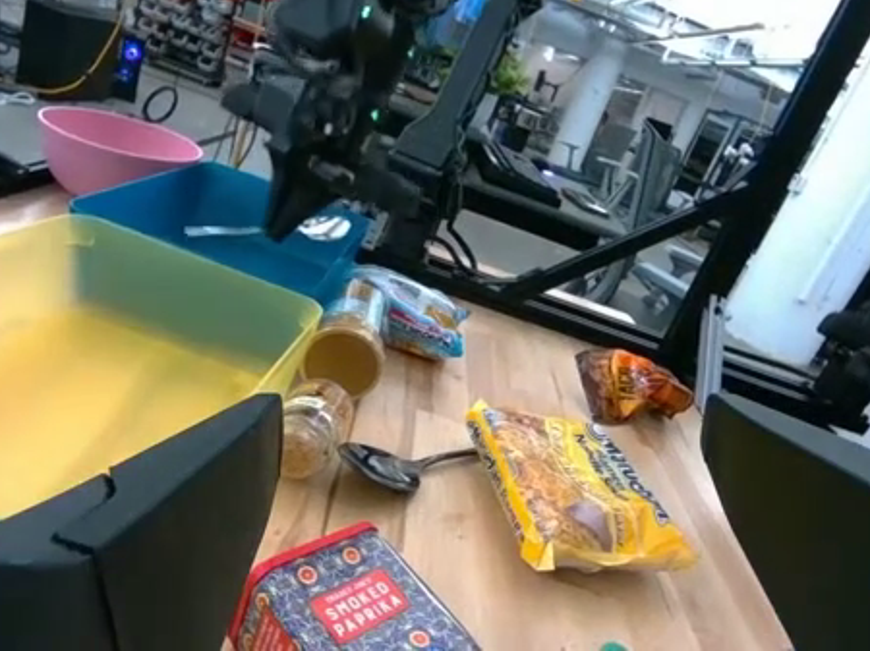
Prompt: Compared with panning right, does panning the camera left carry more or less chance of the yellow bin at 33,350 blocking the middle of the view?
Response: More.

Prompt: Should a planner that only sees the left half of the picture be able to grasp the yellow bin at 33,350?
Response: Yes.

